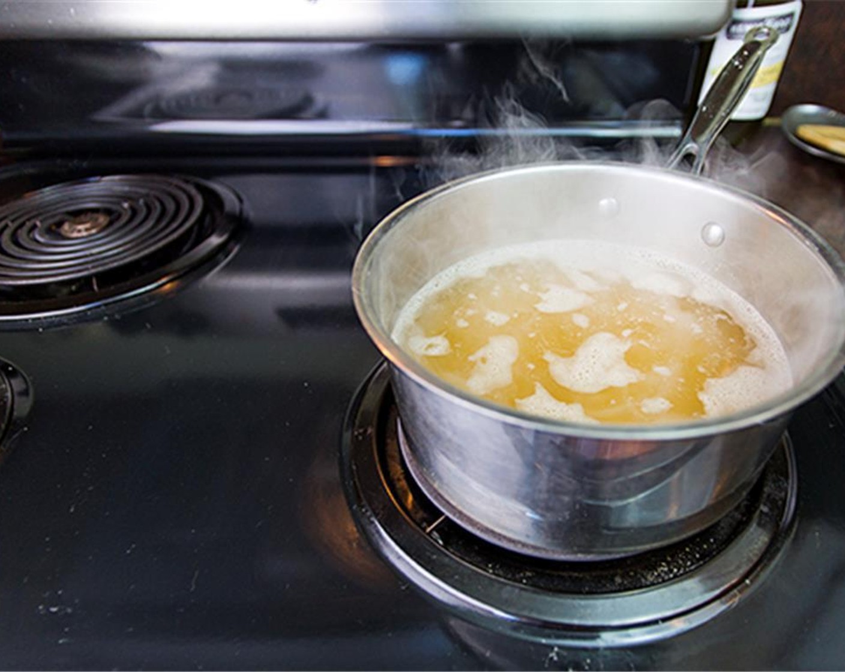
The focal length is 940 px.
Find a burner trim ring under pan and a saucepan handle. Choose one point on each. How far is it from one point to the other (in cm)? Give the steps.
Burner trim ring under pan: at (530, 599), depth: about 42.9 cm
Saucepan handle: at (723, 97), depth: about 55.1 cm
Gap in the image plane: about 29.0 cm
Depth gap = 55.1 - 42.9 = 12.2 cm
Straight-line distance = sqrt(gap in the image plane^2 + depth gap^2) = sqrt(29.0^2 + 12.2^2) = 31.5 cm
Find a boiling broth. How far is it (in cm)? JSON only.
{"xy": [592, 336], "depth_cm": 53.4}
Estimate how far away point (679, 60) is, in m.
0.68
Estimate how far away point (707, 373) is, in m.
0.51
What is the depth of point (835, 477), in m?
0.48
